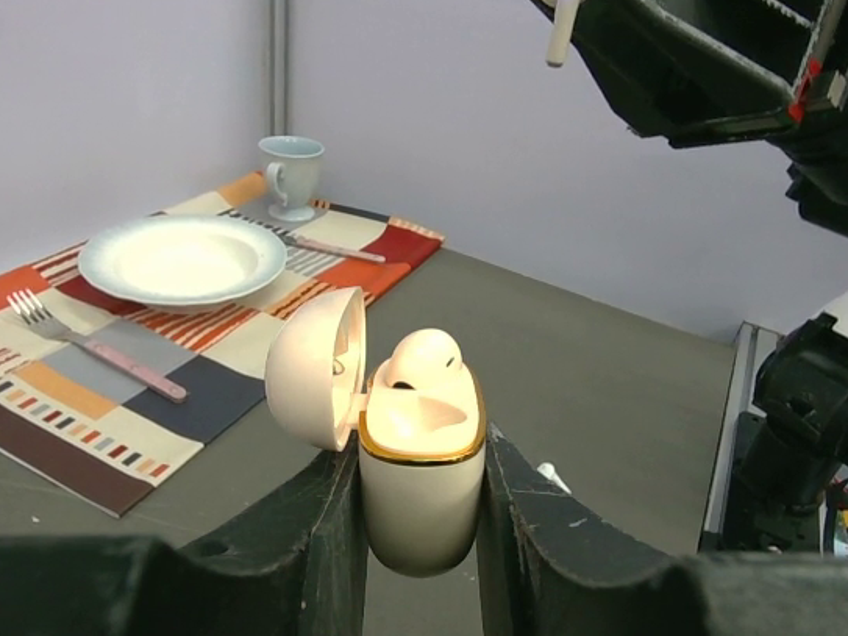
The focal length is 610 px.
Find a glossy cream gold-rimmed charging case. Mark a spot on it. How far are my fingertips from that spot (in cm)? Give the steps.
Where the fingertips would meet: pixel (422, 434), depth ≈ 14.9 cm
Glossy cream gold-rimmed charging case: pixel (422, 436), depth ≈ 10.1 cm
Forward = object depth - fingertip depth = 10.1 - 14.9 = -4.8 cm
Right of the fingertips ≈ 0.0 cm
Down from the fingertips ≈ -0.6 cm
Total distance = sqrt(forward^2 + right^2 + down^2) = sqrt((-4.8)^2 + 0.0^2 + (-0.6)^2) = 4.8 cm
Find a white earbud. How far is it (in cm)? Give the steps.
Location: (427, 358)
Opposite edges: (391, 359), (461, 359)
Span in the image = 461 - 391 = 70 px
Real span ≈ 1.4 cm
Distance from the camera = focal length * real span / span in the image = 610 * 1.4 / 70 = 12.2 cm
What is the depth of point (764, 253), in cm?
70.9
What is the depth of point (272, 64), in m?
0.893
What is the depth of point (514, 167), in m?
0.796
